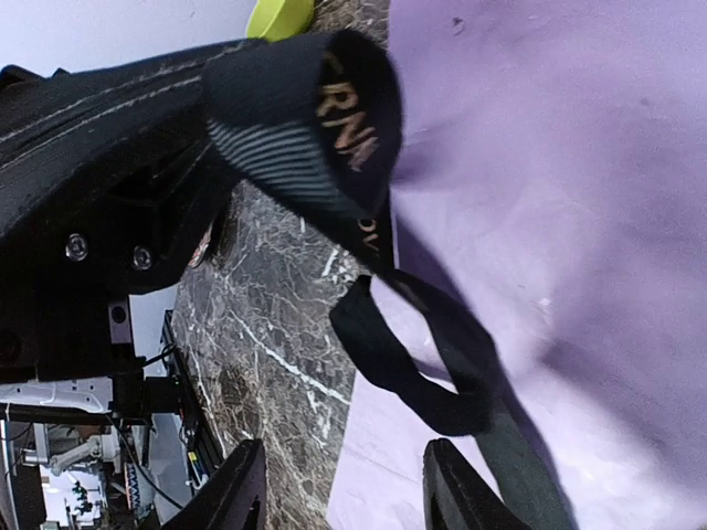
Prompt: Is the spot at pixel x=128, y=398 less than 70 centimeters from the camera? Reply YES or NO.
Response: YES

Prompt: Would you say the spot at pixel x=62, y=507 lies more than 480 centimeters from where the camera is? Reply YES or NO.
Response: NO

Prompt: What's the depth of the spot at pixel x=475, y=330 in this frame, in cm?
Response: 14.0

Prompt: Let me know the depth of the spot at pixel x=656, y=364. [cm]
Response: 8.6

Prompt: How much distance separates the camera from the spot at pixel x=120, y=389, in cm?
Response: 48.4

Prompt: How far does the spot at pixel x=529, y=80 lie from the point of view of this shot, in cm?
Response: 10.7

